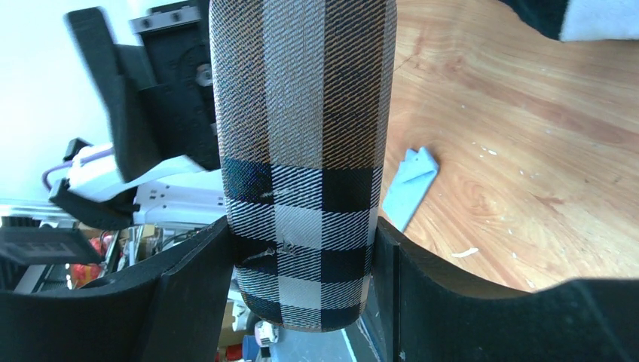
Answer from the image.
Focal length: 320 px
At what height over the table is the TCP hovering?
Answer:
22.5cm
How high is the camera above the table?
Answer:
27.9cm
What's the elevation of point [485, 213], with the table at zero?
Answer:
0.0cm
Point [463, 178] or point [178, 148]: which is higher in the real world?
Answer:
point [178, 148]
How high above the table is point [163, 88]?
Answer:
29.9cm
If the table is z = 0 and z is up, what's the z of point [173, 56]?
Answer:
29.6cm
